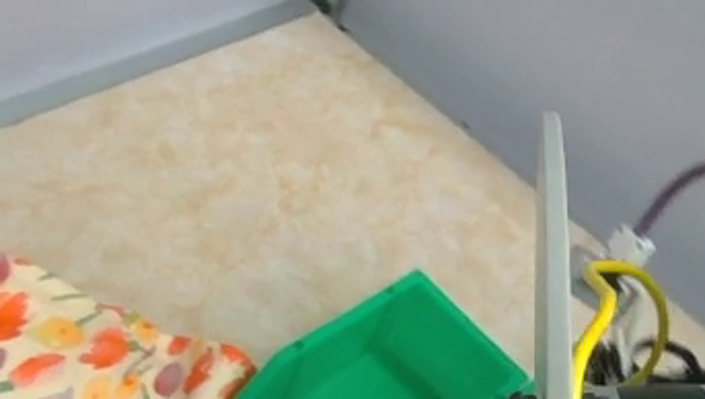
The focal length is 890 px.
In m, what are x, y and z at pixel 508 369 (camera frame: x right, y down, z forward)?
(0.113, 0.123, 0.636)

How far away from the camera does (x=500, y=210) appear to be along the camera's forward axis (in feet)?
2.891

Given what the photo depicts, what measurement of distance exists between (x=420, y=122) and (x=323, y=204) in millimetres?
178

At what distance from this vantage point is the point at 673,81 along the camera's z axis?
0.843 m

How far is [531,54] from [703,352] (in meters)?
0.359

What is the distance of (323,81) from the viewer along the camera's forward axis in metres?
0.938

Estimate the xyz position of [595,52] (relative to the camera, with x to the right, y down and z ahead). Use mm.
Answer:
(244, -150, 887)

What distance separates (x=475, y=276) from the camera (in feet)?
2.649

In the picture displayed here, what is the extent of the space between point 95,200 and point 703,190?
55.9 centimetres

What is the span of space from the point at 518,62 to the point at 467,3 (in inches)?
3.25

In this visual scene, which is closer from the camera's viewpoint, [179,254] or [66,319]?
[66,319]

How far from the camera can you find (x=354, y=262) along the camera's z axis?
0.778 m

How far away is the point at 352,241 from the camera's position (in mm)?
793

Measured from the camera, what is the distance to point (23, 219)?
716 millimetres

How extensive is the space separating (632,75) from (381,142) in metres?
0.259

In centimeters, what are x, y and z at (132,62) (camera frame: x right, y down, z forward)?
(-18.7, -11.8, 87.2)

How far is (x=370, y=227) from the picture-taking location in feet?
2.668

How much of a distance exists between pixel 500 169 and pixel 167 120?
323 mm

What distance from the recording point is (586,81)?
907mm

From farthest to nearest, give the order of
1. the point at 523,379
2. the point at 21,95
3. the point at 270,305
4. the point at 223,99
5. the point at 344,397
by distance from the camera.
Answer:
1. the point at 223,99
2. the point at 21,95
3. the point at 270,305
4. the point at 344,397
5. the point at 523,379

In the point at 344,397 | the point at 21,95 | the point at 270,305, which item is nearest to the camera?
the point at 344,397

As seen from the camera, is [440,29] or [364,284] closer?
[364,284]
